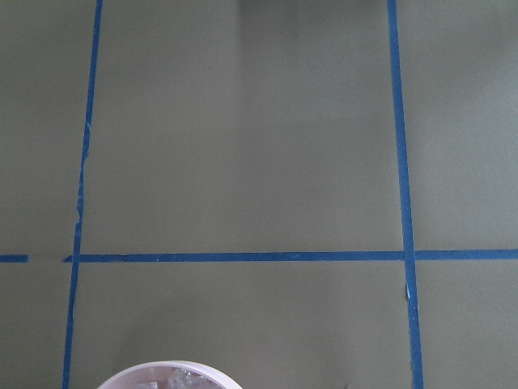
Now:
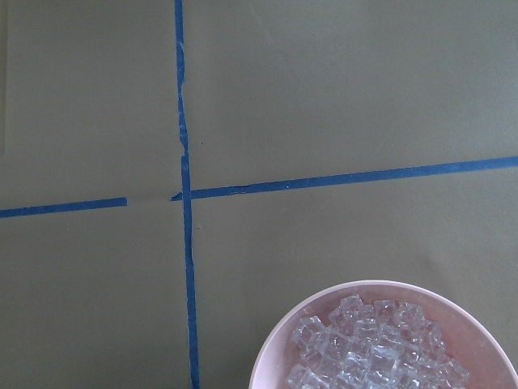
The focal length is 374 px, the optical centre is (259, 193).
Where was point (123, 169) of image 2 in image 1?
[28, 230]
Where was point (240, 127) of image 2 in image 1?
[126, 202]
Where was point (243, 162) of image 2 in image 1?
[125, 233]
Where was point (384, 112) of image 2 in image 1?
[244, 201]
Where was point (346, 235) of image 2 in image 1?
[200, 308]
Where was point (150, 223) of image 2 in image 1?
[43, 279]
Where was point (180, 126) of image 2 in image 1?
[79, 197]
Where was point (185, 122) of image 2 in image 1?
[83, 193]
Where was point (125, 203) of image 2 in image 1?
[26, 260]
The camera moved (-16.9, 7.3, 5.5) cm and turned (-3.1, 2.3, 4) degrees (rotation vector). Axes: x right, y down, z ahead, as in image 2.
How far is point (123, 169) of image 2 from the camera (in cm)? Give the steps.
Match in image 1: (28, 230)
Lens distortion: small
Without the rotation = (28, 230) rotated by (3.1, -2.3, -4) degrees = (11, 227)
Parallax in x = 11 - 123 = -112 px
Pixels from centre = 11 - 259 = -248 px
Depth = (focal length * move right - pixels from centre * move ahead) / parallax = (374 * (-16.9) - (-248) * 5.5) / (-112) = (-6320.6 - (-1364)) / (-112) = -4956.6 / (-112) = 44.3 cm
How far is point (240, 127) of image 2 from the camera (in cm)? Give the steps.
Match in image 1: (126, 202)
Lens distortion: small
Without the rotation = (126, 202) rotated by (3.1, -2.3, -4) degrees = (109, 192)
Parallax in x = 109 - 240 = -131 px
Pixels from centre = 109 - 259 = -150 px
Depth = (focal length * move right - pixels from centre * move ahead) / parallax = (374 * (-16.9) - (-150) * 5.5) / (-131) = (-6320.6 - (-825)) / (-131) = -5495.6 / (-131) = 42.0 cm
